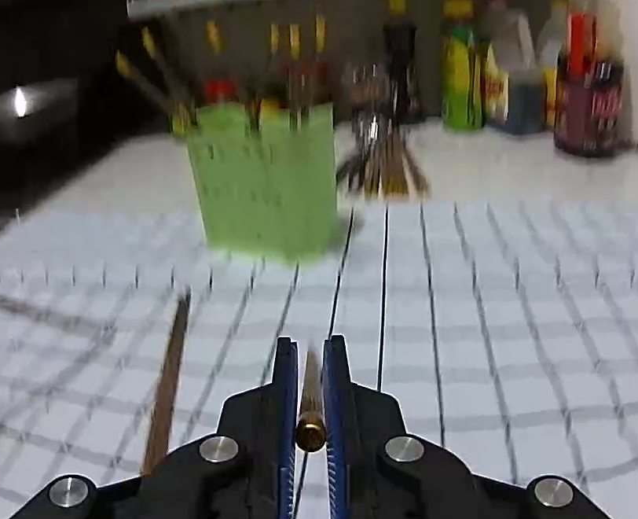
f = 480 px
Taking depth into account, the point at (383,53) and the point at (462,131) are 20.9 centimeters apart.
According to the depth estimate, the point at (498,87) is 75.7 centimeters from the camera.
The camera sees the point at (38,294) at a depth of 43.9 centimeters.
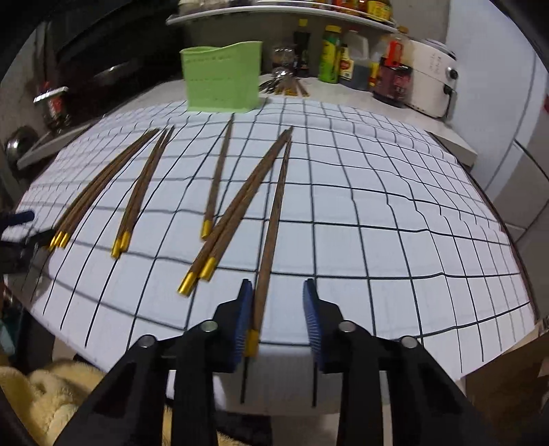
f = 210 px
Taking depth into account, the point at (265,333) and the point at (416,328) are 10.5 centimeters apart.
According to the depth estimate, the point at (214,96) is 30.6 centimeters from the camera.
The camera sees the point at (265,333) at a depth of 11.5 centimeters.
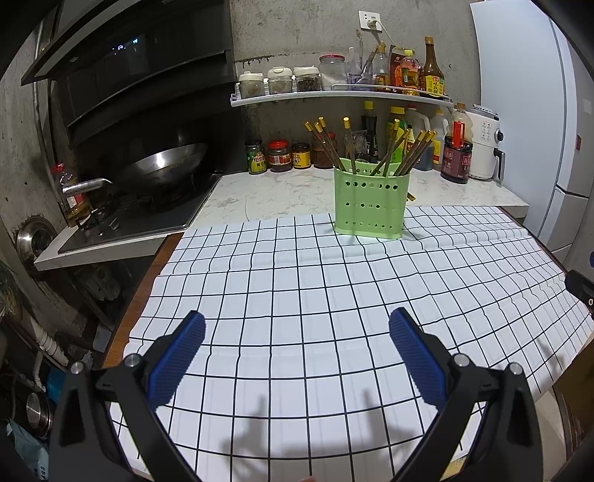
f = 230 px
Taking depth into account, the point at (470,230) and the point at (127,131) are 120.3 centimeters apart.
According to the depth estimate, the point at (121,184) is 53.0 centimeters from the camera.
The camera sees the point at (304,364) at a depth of 24.0 centimeters.
